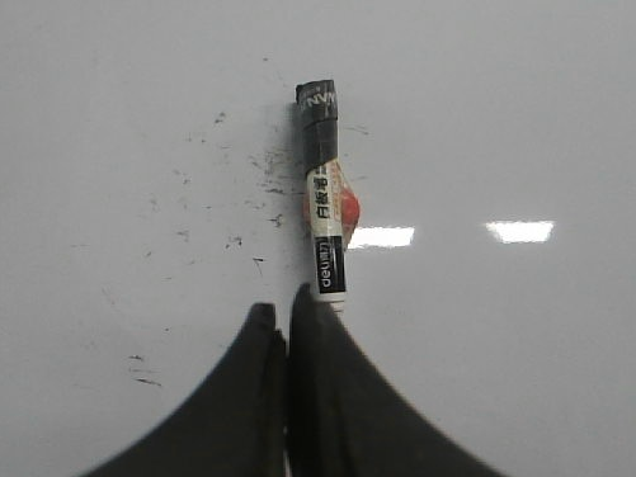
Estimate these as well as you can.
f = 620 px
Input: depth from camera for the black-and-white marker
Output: 31.1 cm
